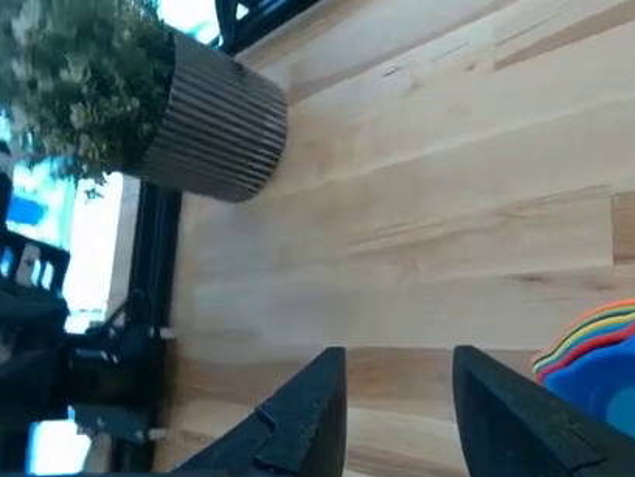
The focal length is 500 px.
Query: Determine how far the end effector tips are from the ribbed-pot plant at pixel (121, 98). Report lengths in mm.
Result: It's 340 mm.
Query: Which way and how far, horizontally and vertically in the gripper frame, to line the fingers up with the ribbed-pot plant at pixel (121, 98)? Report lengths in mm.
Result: Go 180 mm to the left and 53 mm up.
